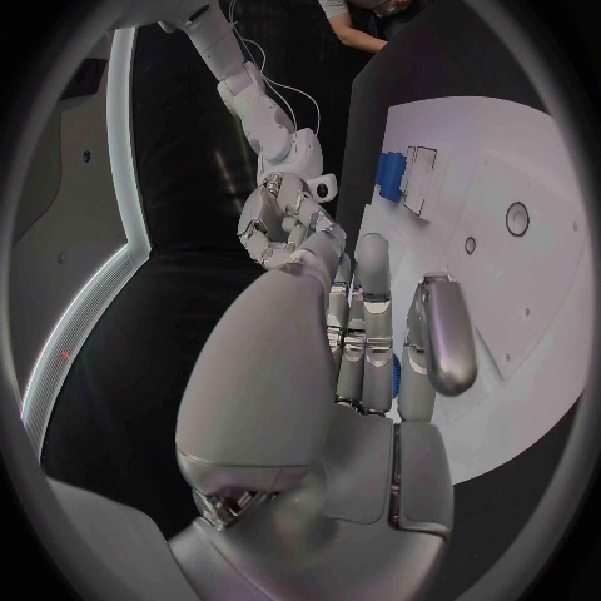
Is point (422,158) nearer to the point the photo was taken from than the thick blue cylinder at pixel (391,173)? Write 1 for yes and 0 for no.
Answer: 1
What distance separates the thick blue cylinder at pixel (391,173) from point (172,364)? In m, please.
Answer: 1.027 meters
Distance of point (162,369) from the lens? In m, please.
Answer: 0.671 meters
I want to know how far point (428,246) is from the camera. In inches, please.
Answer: 6.7 inches
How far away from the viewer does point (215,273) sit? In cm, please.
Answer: 113.0 centimeters
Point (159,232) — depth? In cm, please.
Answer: 119.9 centimeters
